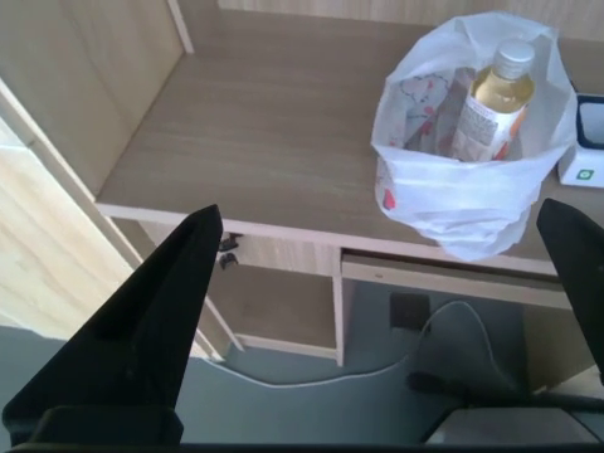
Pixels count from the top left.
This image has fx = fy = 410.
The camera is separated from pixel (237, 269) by 106 cm.
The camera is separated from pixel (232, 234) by 57 cm.
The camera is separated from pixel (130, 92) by 61 cm.
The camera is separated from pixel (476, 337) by 112 cm.
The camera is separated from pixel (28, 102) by 45 cm.
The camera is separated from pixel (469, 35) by 55 cm.
